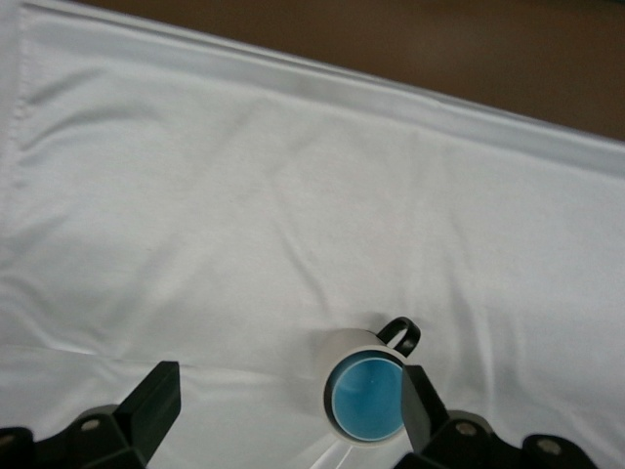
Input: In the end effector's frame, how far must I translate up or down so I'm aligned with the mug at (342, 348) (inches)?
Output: 2.5 in down
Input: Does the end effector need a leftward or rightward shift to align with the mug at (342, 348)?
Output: right
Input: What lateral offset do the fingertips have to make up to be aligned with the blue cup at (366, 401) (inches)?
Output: 2.3 in to the right
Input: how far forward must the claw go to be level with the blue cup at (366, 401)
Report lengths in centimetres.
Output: about 17.8 cm
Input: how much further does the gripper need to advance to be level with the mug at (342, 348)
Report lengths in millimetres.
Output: about 204 mm
